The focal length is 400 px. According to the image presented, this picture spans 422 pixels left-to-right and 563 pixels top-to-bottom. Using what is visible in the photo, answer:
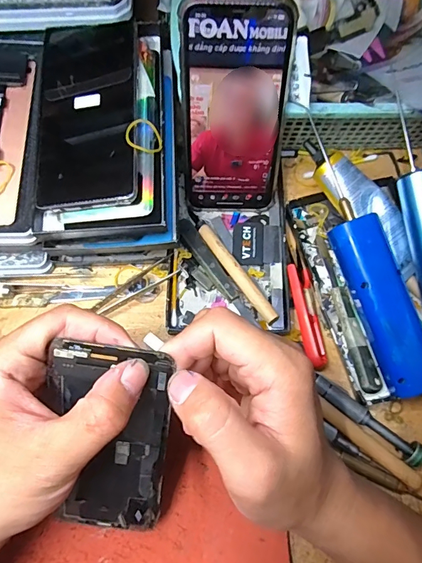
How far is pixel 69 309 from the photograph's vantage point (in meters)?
0.207

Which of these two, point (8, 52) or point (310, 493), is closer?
point (310, 493)

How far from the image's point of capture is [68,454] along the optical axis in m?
0.178

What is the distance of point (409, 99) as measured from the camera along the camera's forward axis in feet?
0.999

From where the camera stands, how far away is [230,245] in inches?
13.47

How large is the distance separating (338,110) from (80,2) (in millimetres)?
222

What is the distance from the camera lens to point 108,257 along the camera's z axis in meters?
0.339

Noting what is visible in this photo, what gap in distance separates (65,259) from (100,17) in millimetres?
198

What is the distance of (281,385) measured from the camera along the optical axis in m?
0.185

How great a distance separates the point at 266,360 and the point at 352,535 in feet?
0.338

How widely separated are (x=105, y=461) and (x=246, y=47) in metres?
0.278

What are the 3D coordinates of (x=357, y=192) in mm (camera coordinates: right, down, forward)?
(119, -73, 325)

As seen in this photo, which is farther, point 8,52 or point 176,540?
point 8,52

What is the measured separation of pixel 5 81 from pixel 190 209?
0.183 m

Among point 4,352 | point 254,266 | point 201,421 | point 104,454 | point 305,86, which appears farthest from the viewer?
point 254,266

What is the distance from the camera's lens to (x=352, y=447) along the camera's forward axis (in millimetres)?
278

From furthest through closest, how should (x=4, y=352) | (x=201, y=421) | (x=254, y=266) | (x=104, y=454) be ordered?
(x=254, y=266) → (x=104, y=454) → (x=4, y=352) → (x=201, y=421)

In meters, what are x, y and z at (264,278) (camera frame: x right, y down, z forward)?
(0.045, -0.003, 0.332)

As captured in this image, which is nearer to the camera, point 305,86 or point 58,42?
point 305,86

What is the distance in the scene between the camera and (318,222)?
0.350 m

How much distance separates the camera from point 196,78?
284 mm

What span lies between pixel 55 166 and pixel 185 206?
26.7 cm

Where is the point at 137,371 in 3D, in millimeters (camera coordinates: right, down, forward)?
(-37, 45, 198)
